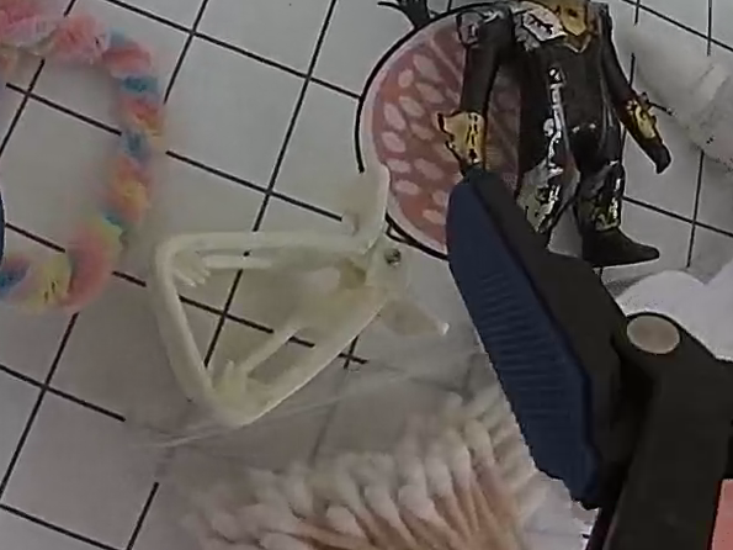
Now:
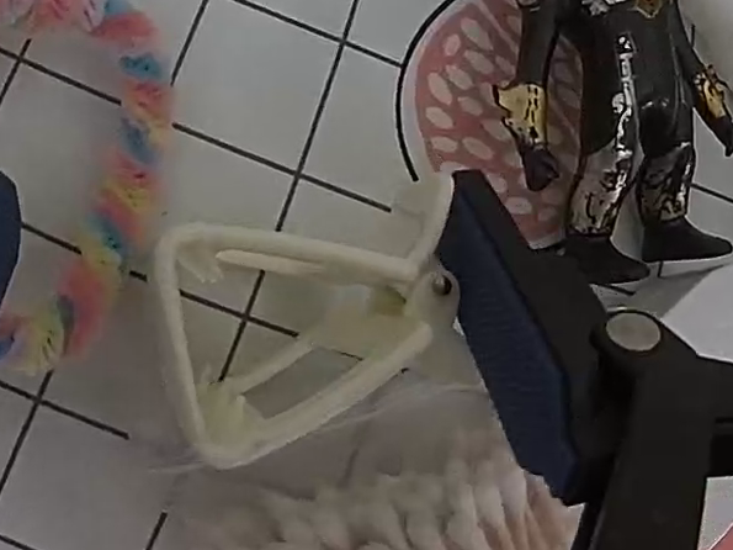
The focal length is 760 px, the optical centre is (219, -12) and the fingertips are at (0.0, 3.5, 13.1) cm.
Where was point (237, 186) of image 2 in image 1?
[217, 203]
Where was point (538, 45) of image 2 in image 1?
[479, 77]
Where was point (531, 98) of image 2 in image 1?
[471, 124]
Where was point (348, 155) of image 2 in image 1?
[312, 176]
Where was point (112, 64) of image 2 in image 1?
[114, 86]
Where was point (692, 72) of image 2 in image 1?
[623, 99]
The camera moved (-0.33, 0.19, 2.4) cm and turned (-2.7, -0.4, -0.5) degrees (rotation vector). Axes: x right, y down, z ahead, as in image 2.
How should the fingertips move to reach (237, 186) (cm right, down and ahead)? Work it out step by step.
In image 1: (217, 203)
Lens distortion: too large to triangulate
Depth by eye ≈ 14.1 cm
Right of the camera = (x - centre x) * depth / focal length = (237 - 219) * 14.1 / 760 = 0.3 cm
Down from the camera = (y - centre y) * depth / focal length = (186 - (-12)) * 14.1 / 760 = 3.7 cm
From the fingertips = (right, down, depth) - fingertips = (0.3, 3.7, 14.1) - (0.0, 3.5, 13.1) = (0.3, 0.2, 1.0) cm
Would the fingertips close on that exact spot? maybe
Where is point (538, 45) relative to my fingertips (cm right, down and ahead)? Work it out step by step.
In image 1: (479, 77)
Lens distortion: too large to triangulate
Depth by eye ≈ 14.2 cm
Right of the camera ≈ 6.4 cm
Down from the camera ≈ 1.1 cm
From the fingertips = (right, down, depth) - fingertips = (6.4, 1.1, 14.2) - (0.0, 3.5, 13.1) = (6.4, -2.4, 1.1) cm
Would the fingertips close on that exact spot? no
